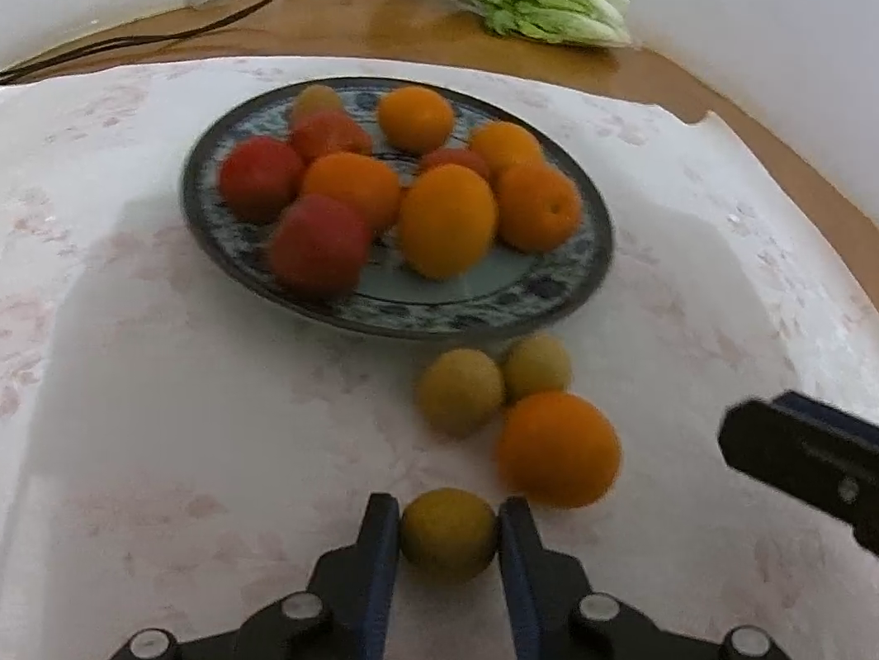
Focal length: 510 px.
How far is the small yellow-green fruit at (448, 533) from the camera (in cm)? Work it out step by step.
Real size ≈ 2.2 cm
Endpoints: (443, 580), (454, 488)
Size in pixels = √((454 - 443)² + (580 - 488)²) = 93 px
Depth = focal length × real size / size in pixels = 510 × 2.2 / 93 = 12.1 cm
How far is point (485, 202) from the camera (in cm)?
16.0
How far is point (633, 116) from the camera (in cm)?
32.5
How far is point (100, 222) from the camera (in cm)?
16.3
